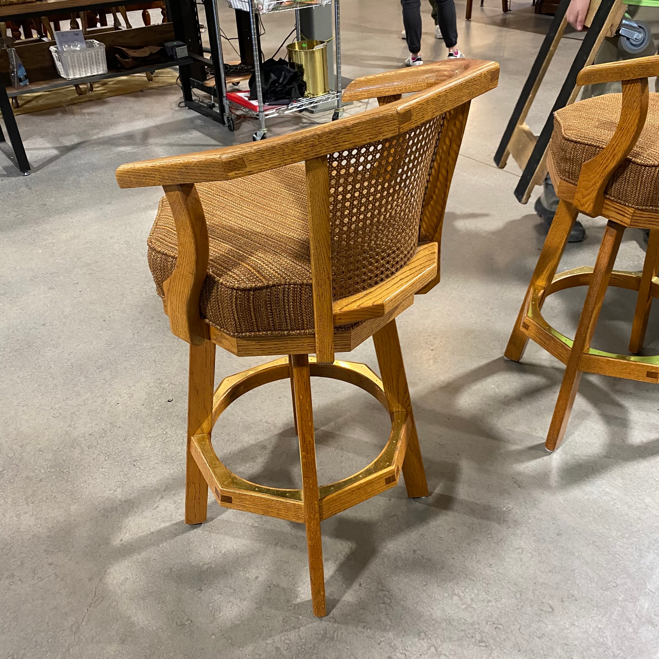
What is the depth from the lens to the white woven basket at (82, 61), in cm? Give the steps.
Edges: (54, 63), (105, 55)
Actual span across the line of sight ≈ 31.1 cm
Span in pixels = √((105 - 54)² + (63 - 55)²) = 52 px
Focal length ≈ 650 px
Distance from the camera = focal length · actual span / span in pixels = 650 · 31.1 / 52 = 388.8 cm
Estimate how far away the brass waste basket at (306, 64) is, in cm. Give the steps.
Edges: (307, 40), (307, 97)
Actual span across the line of sight ≈ 34.7 cm
Span in pixels = 97 - 40 = 57 px
Distance from the camera = focal length · actual span / span in pixels = 650 · 34.7 / 57 = 395.7 cm
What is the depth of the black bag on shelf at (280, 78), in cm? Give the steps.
Edges: (248, 83), (305, 83)
Actual span across the line of sight ≈ 34.4 cm
Span in pixels = 305 - 248 = 57 px
Distance from the camera = focal length · actual span / span in pixels = 650 · 34.4 / 57 = 392.3 cm
